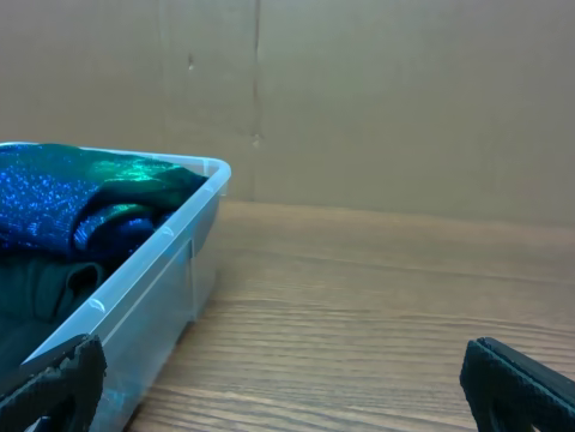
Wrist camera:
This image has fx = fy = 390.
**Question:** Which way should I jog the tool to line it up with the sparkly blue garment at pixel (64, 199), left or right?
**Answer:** left

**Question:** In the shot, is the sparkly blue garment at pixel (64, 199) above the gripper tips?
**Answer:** yes

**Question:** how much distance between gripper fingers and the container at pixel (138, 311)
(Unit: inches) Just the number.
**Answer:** 7.0

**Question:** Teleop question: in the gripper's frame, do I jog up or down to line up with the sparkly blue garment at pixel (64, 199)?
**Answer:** down

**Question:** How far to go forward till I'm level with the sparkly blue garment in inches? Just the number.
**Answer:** 6.6

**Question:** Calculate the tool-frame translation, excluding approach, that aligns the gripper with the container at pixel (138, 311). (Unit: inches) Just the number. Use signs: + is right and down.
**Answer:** (-3.6, 3.4)

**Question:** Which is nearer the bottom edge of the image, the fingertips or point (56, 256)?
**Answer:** the fingertips

